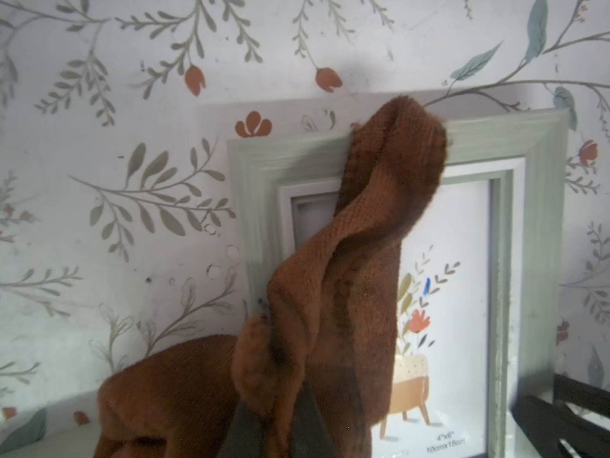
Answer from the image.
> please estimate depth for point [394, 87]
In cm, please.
Estimated at 12.2 centimeters.
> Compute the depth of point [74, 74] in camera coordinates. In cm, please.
The depth is 9.5 centimeters.
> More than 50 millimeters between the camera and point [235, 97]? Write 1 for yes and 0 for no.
1
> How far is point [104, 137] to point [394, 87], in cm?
About 12.9 centimeters apart.
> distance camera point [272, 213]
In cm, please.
Roughly 10.1 centimeters from the viewpoint.
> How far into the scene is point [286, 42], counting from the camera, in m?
Roughly 0.110 meters from the viewpoint.
